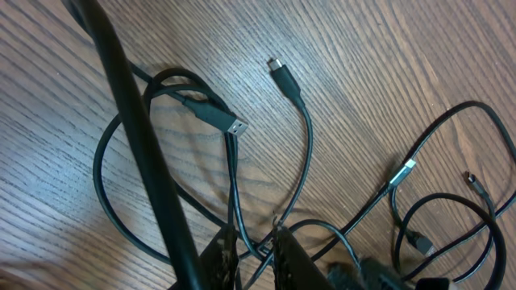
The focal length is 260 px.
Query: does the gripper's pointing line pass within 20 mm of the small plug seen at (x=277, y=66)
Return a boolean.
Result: false
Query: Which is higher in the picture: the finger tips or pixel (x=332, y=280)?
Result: The finger tips are higher in the picture.
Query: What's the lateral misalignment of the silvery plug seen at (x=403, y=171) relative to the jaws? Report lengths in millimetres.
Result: My estimate is 139 mm right.
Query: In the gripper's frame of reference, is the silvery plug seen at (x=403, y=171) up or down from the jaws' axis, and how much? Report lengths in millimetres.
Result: It's 59 mm down in the gripper's frame.
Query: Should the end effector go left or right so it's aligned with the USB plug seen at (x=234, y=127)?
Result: Pretty sure it's left.
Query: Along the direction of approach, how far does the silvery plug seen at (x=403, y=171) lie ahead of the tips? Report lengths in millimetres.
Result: About 143 mm.
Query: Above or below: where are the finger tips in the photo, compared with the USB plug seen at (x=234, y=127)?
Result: In the photo, the finger tips are below the USB plug seen at (x=234, y=127).
